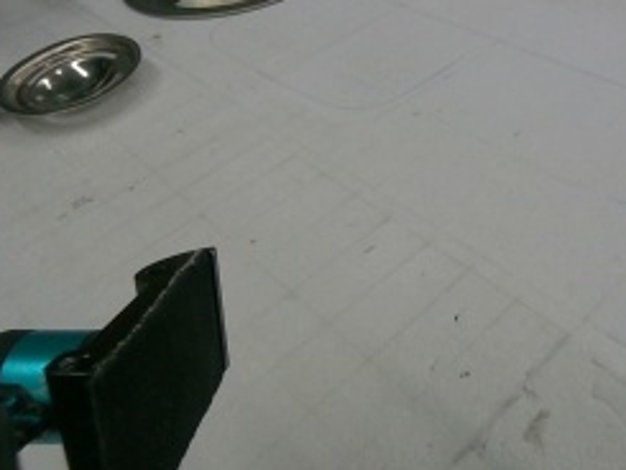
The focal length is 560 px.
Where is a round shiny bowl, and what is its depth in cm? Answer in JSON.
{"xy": [70, 72], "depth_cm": 29.4}
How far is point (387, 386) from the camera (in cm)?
16.4
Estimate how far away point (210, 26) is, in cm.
33.2
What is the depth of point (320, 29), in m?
0.319
